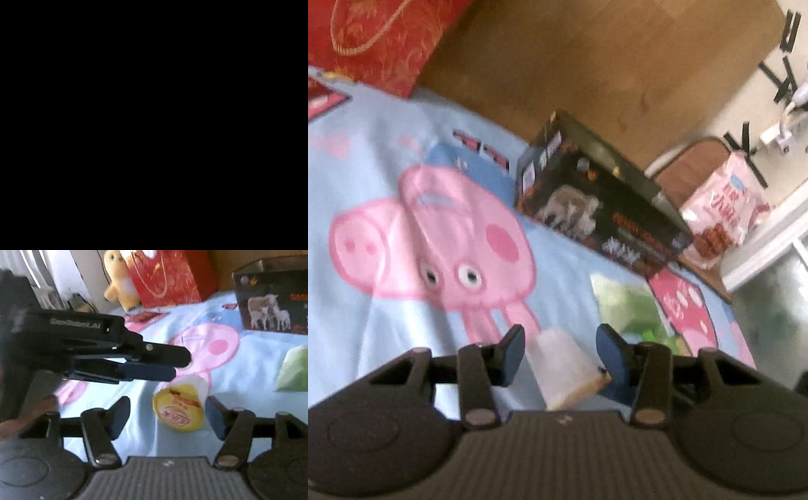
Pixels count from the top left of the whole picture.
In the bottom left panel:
Say the depth of the spot at pixel <41, 432>. 77 mm.
Which of these is closer to the viewer: the spot at pixel <267, 382> or the spot at pixel <146, 286>? The spot at pixel <267, 382>.
Looking at this photo, what's the depth of the spot at pixel <249, 395>? 168 mm.
closer one? the spot at pixel <176, 297> / the spot at pixel <221, 401> The spot at pixel <221, 401>.
Give me the depth of the spot at pixel <30, 297>. 162 mm.
Quick check: how far is the spot at pixel <176, 297> from the spot at pixel <41, 432>? 453 mm.
how far away is the spot at pixel <221, 401> from the spot at pixel <267, 382> 47 mm.
I need the actual distance from the spot at pixel <249, 395> to the spot at pixel <30, 297>, not the on-screen one. 224 mm.
